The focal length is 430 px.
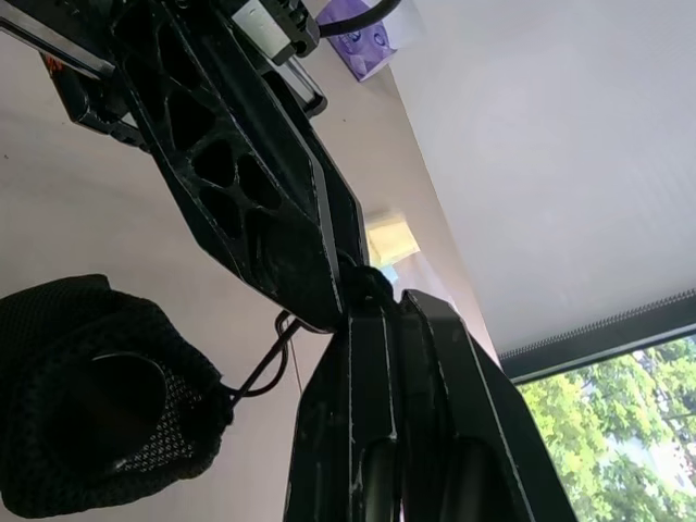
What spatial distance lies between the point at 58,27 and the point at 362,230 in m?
0.077

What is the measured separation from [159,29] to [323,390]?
0.255 ft

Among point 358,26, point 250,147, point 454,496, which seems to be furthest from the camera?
point 358,26

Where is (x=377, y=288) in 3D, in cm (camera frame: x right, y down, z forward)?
(0.7, 0.5, 8.3)

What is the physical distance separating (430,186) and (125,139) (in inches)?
26.25

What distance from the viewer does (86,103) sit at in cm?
9.0

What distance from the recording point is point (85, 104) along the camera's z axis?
90 millimetres

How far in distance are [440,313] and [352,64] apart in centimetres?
65.8

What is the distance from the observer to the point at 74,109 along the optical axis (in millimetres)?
91

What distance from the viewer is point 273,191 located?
0.266 feet

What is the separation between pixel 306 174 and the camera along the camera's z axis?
80 millimetres

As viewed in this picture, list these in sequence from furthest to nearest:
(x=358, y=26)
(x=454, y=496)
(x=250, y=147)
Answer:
(x=358, y=26), (x=250, y=147), (x=454, y=496)

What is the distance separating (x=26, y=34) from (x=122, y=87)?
0.062 ft

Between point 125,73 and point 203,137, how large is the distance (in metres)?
0.023

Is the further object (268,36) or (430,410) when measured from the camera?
(268,36)

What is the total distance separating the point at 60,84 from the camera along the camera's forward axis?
0.303 feet

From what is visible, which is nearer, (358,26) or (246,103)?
(246,103)

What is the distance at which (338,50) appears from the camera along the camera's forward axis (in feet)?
2.147

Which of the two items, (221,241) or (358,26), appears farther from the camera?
(358,26)

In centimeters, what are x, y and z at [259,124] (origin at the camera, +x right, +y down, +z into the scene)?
(-1.6, -2.6, 8.2)

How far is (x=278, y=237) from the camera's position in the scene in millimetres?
83

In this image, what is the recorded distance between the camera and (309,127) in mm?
111

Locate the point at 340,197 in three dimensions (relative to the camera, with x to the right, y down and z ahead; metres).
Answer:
(-0.001, -0.016, 0.107)
